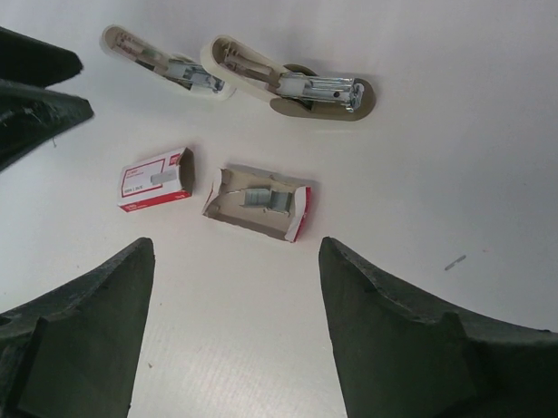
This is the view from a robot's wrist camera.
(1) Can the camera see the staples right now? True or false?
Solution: true
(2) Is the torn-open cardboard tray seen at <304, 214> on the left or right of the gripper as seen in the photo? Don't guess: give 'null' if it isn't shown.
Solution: right
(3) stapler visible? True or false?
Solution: true
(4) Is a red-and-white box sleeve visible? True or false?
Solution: true
